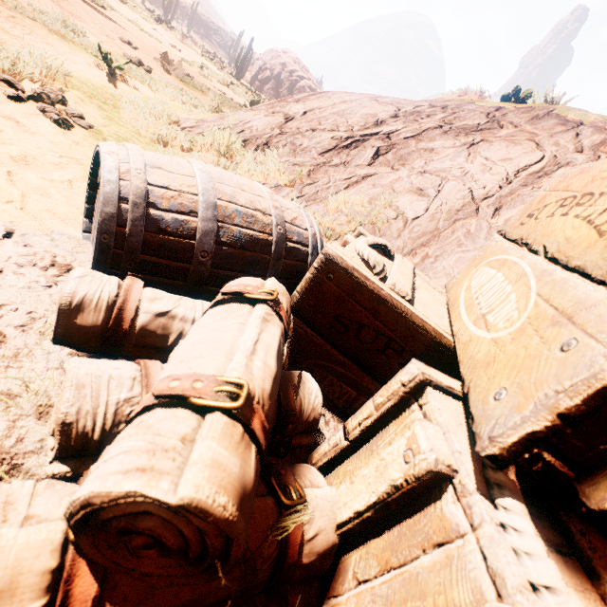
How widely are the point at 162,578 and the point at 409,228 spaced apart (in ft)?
9.12

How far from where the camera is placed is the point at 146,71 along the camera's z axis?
21.9ft

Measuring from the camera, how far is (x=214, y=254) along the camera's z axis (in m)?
1.21

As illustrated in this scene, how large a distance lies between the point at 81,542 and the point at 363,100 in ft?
16.2

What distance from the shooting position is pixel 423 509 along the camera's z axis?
0.58 meters

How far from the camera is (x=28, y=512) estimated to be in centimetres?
46

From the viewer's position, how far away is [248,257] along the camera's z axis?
51.4 inches

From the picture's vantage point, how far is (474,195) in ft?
9.40

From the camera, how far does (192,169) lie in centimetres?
123

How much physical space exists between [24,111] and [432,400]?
3512mm

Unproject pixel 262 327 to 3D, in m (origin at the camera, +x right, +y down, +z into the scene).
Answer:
(-0.10, 0.06, 0.70)

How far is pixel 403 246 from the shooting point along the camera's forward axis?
105 inches

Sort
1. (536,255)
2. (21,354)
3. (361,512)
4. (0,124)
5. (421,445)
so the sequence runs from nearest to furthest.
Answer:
(421,445), (361,512), (536,255), (21,354), (0,124)

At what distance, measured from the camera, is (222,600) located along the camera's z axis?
0.55 m

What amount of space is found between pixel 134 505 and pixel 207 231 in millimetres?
971

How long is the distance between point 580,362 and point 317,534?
595mm

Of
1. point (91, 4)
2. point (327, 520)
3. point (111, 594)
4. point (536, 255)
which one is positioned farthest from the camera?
point (91, 4)

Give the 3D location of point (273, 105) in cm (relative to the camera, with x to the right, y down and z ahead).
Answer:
(-42, -277, 425)

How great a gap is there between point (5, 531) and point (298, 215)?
1.43 m

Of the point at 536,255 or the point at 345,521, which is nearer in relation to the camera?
the point at 345,521

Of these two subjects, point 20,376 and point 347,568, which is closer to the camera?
point 347,568

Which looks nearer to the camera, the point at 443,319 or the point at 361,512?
the point at 361,512

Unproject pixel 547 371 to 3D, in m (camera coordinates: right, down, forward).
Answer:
(0.38, 0.10, 0.47)
